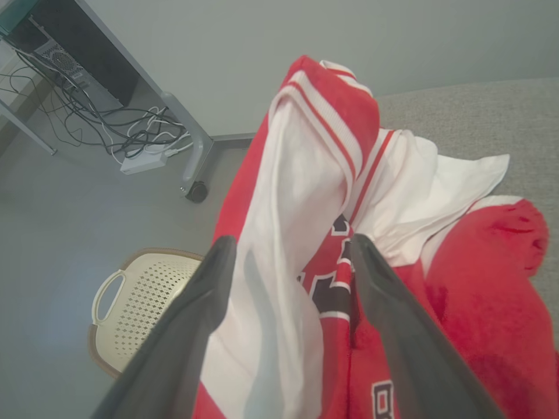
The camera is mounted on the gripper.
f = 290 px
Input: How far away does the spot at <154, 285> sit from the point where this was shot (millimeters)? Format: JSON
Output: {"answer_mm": 566}
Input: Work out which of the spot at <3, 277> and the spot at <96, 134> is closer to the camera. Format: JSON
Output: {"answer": "spot at <3, 277>"}
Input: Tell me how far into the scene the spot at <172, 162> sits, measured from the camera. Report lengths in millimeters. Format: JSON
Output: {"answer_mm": 1083}
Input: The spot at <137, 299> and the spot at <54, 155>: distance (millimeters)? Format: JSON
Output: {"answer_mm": 1379}
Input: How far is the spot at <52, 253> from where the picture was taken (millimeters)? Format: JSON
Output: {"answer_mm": 1133}
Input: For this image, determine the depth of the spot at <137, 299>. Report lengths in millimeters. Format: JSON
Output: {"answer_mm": 562}
